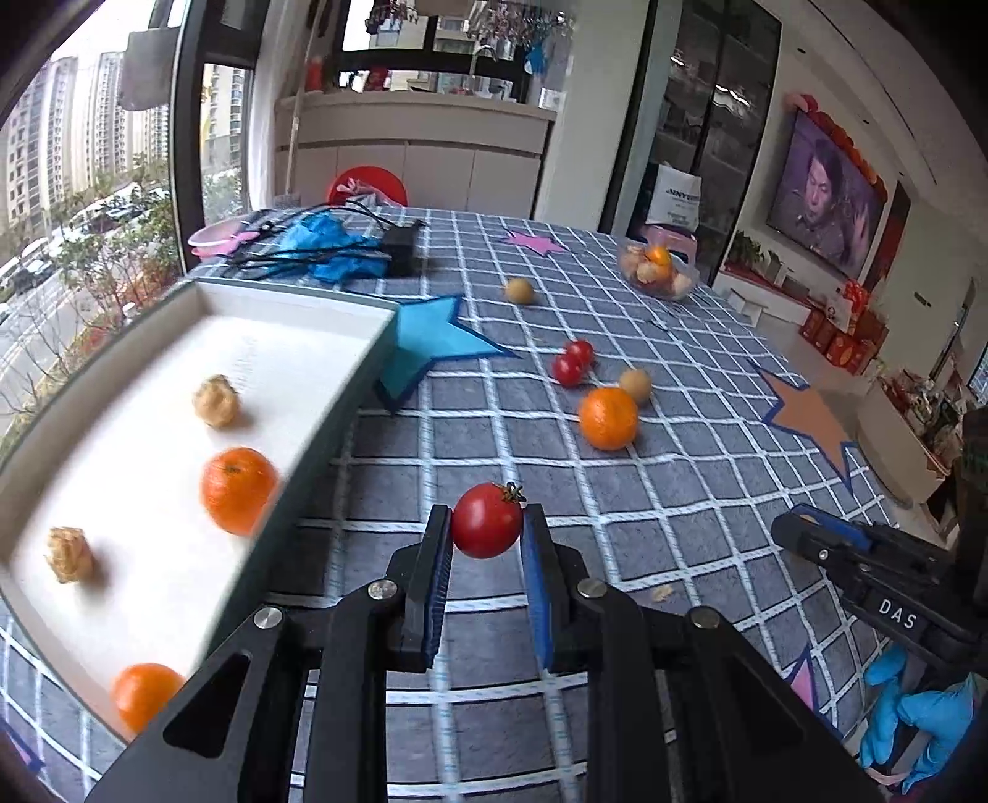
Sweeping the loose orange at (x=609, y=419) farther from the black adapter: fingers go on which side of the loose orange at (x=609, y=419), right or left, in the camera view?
Left.
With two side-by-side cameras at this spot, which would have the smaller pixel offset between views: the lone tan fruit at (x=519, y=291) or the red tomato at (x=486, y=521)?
The lone tan fruit.
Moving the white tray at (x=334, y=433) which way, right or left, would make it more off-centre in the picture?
Left.
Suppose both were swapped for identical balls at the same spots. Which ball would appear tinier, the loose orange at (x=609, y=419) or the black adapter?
The black adapter.
